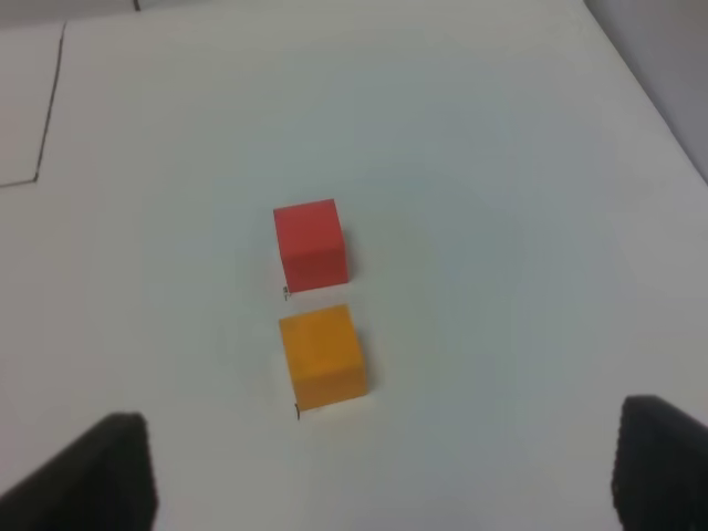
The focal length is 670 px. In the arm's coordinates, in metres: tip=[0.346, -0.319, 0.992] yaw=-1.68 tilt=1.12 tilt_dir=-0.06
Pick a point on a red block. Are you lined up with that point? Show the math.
Red block: at (309, 245)
Going straight down, the gripper lands: below the picture
Gap right in the picture ~ -0.041 m
Gap up in the picture ~ 0.229 m
Picture right, in the arm's axes = (cos(yaw), sin(yaw)) = (cos(-1.68), sin(-1.68)) = (-0.109, -0.994)
Picture up, in the arm's axes = (-sin(yaw), cos(yaw)) = (0.994, -0.109)
Move = gap right * picture right + gap up * picture up = -0.041 * (-0.109, -0.994) + 0.229 * (0.994, -0.109) = (0.232, 0.016) m
Target = tip + move = (0.346, -0.319) + (0.232, 0.016) = (0.578, -0.303) m
Distance to move = sqrt(0.232**2 + 0.016**2) = 0.233 m
Lined up (within 0.02 m)? 0.233 >= 0.02, so no
